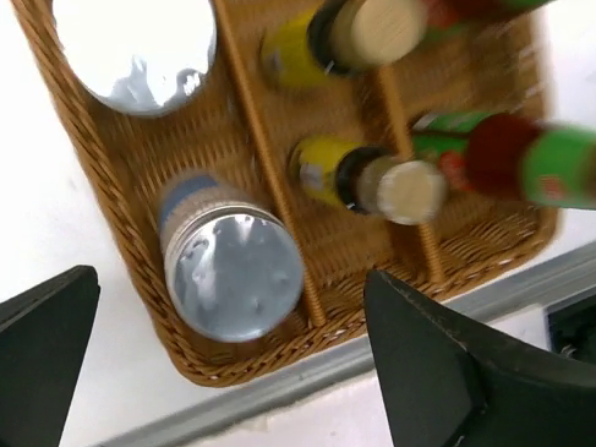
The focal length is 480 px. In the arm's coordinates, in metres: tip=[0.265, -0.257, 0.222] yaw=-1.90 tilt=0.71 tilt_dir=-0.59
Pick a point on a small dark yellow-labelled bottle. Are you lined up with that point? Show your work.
Small dark yellow-labelled bottle: at (348, 37)
Where the gripper would land if lowered vertically: (206, 240)
Gap right in the image ~ 0.060 m
Gap up in the image ~ 0.082 m
Image right, in the arm's axes = (cos(yaw), sin(yaw)) = (cos(-1.90), sin(-1.90)) = (-0.323, -0.946)
Image up, in the arm's axes = (-sin(yaw), cos(yaw)) = (0.946, -0.323)
Move = gap right * image right + gap up * image up = 0.060 * (-0.323, -0.946) + 0.082 * (0.946, -0.323) = (0.058, -0.083) m
Goal = tip + move = (0.265, -0.257) + (0.058, -0.083) = (0.323, -0.340) m
Length of the move = sqrt(0.058**2 + (-0.083)**2) = 0.101 m
Lined up (within 0.02 m)? 0.101 >= 0.02, so no
